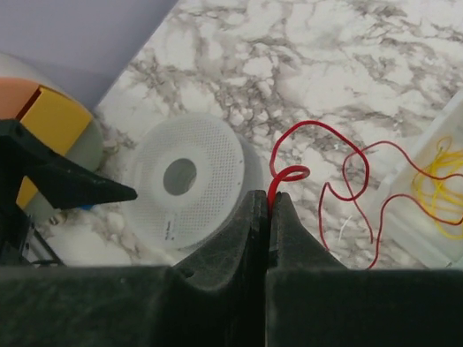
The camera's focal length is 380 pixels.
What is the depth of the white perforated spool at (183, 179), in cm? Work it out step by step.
Physical span ~ 19.5 cm
Endpoints: (133, 230), (233, 130)
Apparent span = sqrt((233 - 133)**2 + (230 - 130)**2) = 141 px
Distance from the camera = focal length * physical span / apparent span = 380 * 19.5 / 141 = 52.6 cm
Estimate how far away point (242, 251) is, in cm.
8.7
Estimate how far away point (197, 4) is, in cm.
74.8
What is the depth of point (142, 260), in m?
0.586
